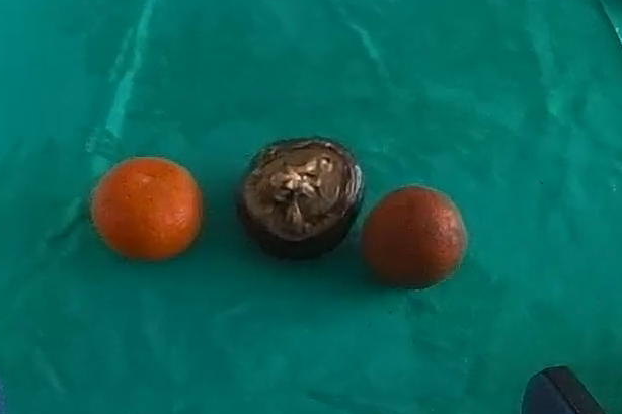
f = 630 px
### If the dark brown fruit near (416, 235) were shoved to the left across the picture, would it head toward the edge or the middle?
the middle

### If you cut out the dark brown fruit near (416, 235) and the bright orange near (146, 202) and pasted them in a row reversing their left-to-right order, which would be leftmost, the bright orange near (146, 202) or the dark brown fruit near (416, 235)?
the dark brown fruit

